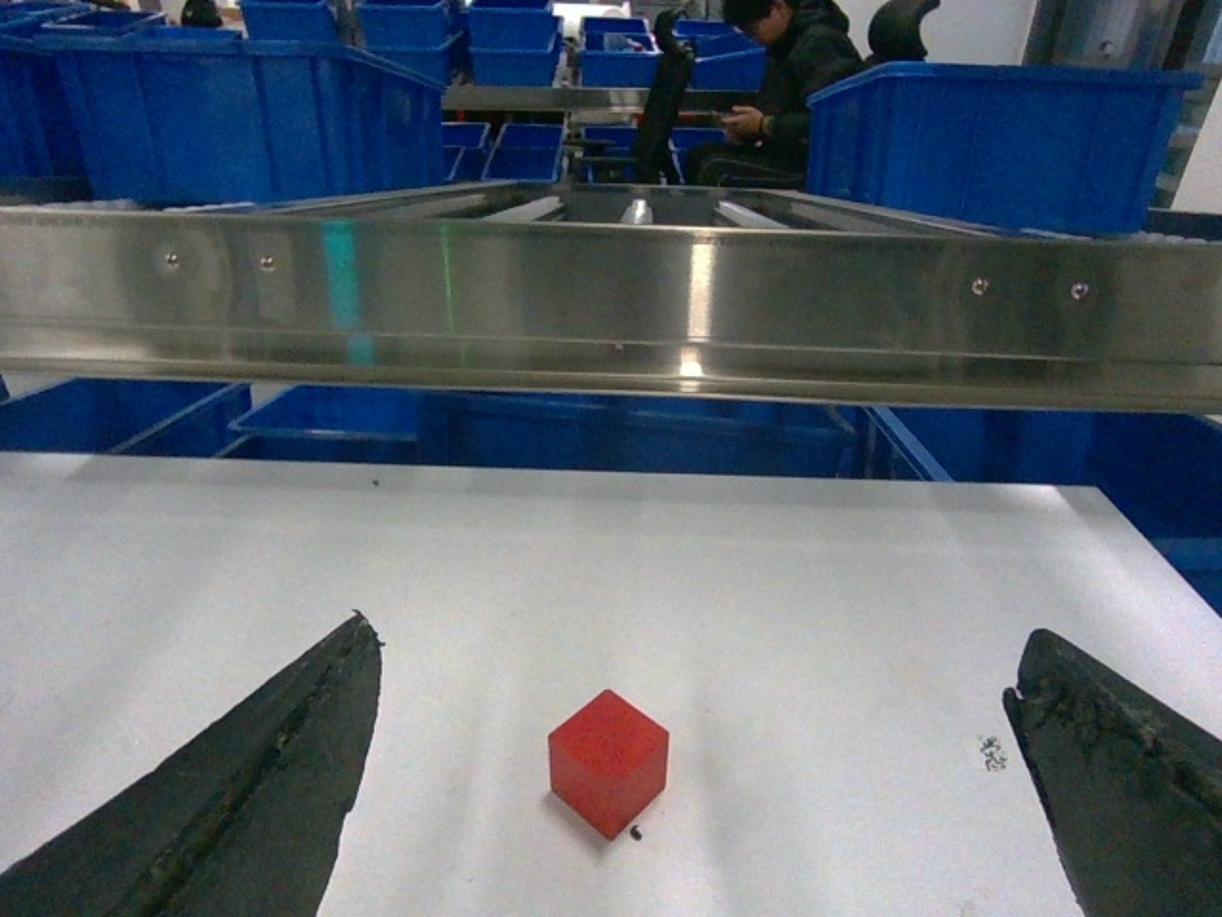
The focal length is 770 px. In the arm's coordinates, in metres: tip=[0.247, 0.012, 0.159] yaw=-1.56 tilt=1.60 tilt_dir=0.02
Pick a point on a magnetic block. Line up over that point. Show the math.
Magnetic block: pixel (608, 763)
Where the gripper would land: below the picture
Gap right in the picture ≈ -0.015 m
Gap up in the picture ≈ 0.124 m
Picture right, in the arm's axes = (cos(yaw), sin(yaw)) = (cos(-1.56), sin(-1.56)) = (0.011, -1.000)
Picture up, in the arm's axes = (-sin(yaw), cos(yaw)) = (1.000, 0.011)
Move = gap right · picture right + gap up · picture up = -0.015 · (0.011, -1.000) + 0.124 · (1.000, 0.011) = (0.124, 0.016) m
Target = tip + move = (0.247, 0.012) + (0.124, 0.016) = (0.371, 0.028) m
Length of the move = √(0.124² + 0.016²) = 0.125 m
Already lined up (within 0.02 m)? 0.125 ≥ 0.02, so no
